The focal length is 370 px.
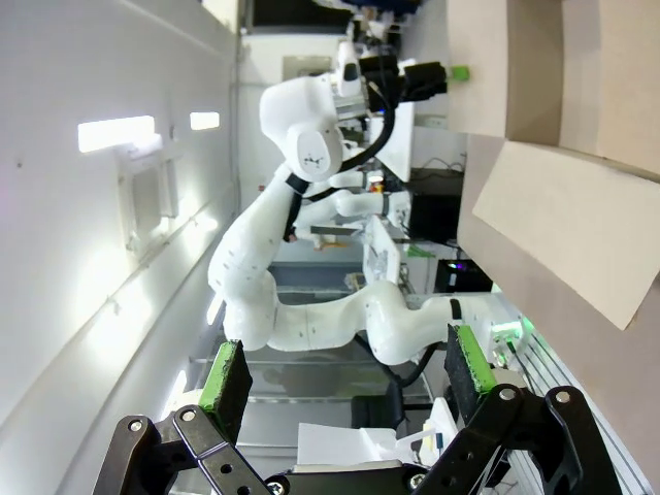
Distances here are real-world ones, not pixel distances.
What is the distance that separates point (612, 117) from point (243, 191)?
5230 mm

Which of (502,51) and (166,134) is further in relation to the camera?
(166,134)

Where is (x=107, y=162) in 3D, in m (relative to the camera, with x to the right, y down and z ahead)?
(-1.483, -0.617, 2.139)

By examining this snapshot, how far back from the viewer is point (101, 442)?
1940mm

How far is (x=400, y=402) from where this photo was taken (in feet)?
8.715

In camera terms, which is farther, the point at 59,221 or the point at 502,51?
the point at 59,221

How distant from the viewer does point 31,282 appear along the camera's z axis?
148.7 centimetres

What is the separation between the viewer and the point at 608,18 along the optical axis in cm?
23.6

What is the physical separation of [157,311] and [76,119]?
164.3cm

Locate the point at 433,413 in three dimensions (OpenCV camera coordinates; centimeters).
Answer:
(33.8, 51.9, 112.8)

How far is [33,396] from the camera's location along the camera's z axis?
4.647 ft

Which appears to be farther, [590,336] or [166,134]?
[166,134]

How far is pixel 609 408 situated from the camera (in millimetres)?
367

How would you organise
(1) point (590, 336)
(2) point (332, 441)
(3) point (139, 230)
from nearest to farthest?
(1) point (590, 336) < (2) point (332, 441) < (3) point (139, 230)

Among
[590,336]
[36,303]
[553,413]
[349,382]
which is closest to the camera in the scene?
[553,413]

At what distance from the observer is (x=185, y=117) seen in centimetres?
320.7

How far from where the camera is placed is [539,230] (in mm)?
425

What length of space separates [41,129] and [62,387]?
143.2 cm

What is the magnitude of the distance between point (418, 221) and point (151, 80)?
2348mm

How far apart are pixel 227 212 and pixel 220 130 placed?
1017 mm

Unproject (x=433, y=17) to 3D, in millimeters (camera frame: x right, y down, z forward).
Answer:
(1048, -2428, 3191)

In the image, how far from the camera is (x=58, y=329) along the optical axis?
1.676 m

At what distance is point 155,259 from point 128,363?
857 mm
